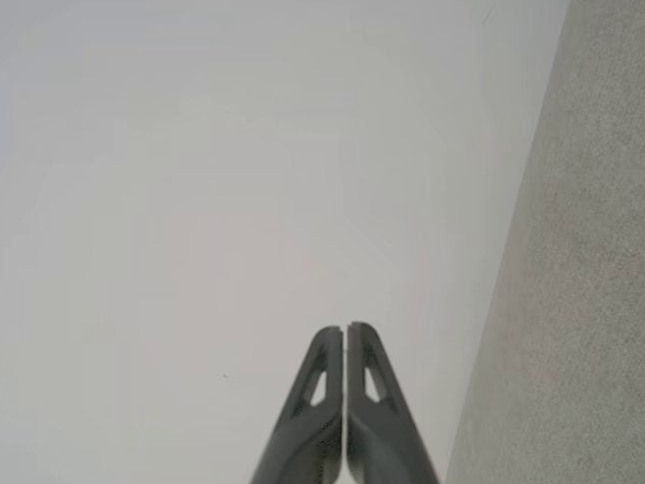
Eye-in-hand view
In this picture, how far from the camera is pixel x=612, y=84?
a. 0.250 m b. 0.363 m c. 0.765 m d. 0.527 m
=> a.
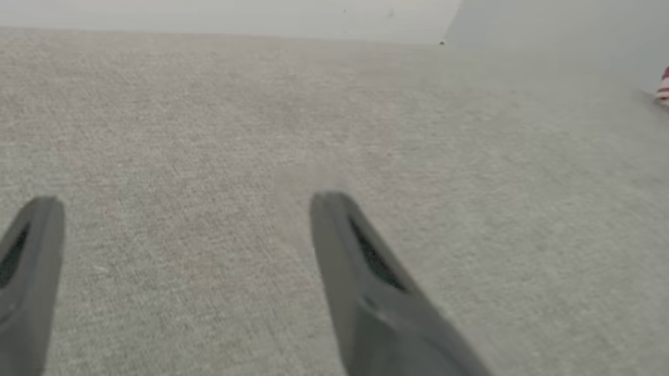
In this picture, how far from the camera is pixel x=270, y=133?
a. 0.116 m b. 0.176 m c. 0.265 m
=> c.
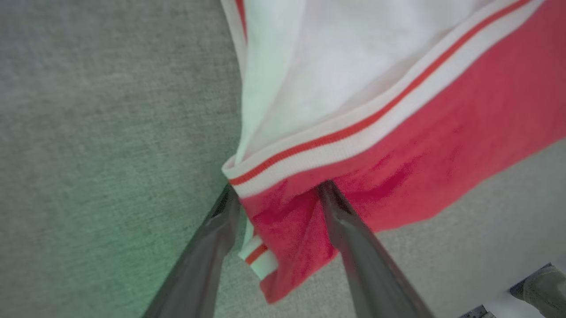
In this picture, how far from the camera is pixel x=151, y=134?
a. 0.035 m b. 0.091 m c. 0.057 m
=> b.
